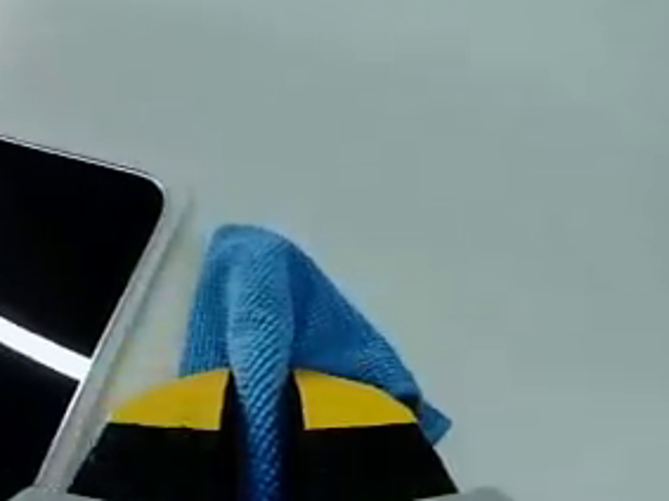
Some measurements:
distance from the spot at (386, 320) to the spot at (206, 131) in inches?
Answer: 4.0
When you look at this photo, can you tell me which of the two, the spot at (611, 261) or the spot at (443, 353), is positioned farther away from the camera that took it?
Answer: spot at (611, 261)
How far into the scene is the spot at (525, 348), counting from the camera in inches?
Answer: 5.9
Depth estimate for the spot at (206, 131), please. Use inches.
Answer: 7.3
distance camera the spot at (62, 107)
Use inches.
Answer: 7.2
